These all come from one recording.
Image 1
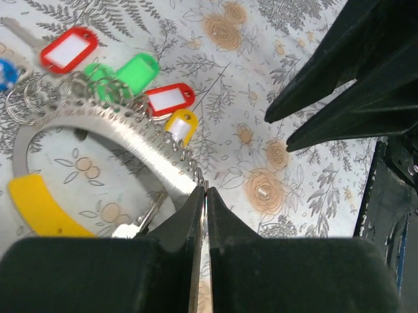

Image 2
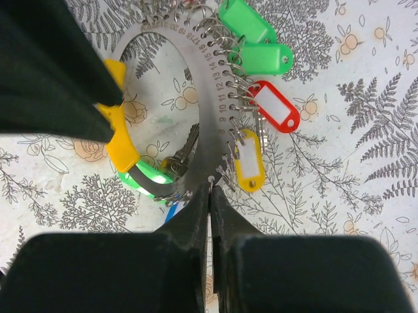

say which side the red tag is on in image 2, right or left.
right
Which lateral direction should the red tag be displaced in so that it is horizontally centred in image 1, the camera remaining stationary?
right
